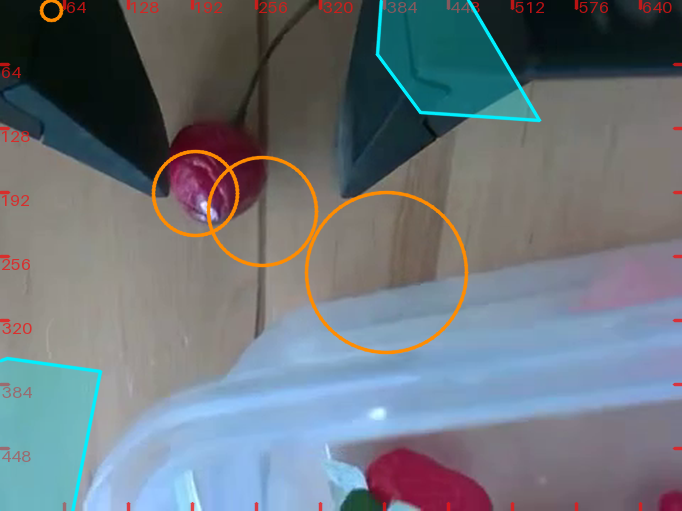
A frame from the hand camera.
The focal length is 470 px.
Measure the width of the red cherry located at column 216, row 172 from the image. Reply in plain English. The estimated width of the red cherry located at column 216, row 172 is 21 mm.
